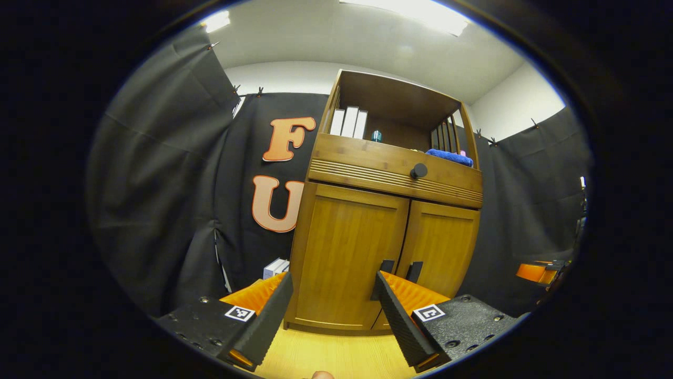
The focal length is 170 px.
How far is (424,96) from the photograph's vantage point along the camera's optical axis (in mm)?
580

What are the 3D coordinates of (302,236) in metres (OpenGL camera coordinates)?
(-0.081, -0.122, -0.396)

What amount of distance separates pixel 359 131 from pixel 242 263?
41.63 inches

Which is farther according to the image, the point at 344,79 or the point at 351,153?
the point at 344,79

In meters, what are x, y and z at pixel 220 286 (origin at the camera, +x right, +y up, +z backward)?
(-0.729, -0.679, -0.717)

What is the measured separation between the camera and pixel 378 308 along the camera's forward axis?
370 millimetres

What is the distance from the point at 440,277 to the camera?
376 mm

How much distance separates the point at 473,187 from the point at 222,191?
45.41 inches

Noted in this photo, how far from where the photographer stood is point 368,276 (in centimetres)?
38.7

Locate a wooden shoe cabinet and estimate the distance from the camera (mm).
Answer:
(389, 173), 418 mm

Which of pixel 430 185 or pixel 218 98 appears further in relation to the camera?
pixel 218 98

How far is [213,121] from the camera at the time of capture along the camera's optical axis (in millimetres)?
698

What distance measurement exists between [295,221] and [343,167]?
1.638 ft

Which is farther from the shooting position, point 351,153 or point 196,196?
point 196,196

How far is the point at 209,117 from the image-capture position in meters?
0.661

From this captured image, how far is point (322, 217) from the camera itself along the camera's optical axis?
40.4 centimetres

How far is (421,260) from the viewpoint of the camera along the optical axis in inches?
15.30

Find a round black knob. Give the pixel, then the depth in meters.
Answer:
(418, 170), 0.380 meters

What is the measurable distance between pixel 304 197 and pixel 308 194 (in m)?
0.012
